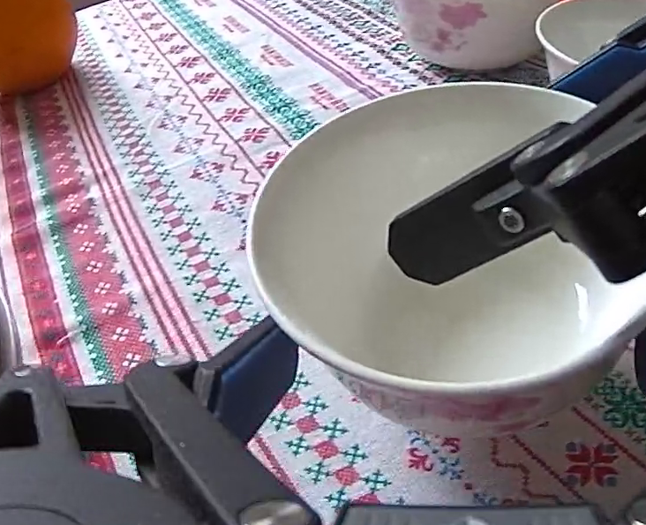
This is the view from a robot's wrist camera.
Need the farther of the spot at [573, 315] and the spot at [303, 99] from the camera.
spot at [303, 99]

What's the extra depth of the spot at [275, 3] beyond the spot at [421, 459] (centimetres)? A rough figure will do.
28

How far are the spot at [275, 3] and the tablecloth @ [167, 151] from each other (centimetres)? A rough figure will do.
20

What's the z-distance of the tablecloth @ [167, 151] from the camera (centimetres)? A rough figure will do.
33

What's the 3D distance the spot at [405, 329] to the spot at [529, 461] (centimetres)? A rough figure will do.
6

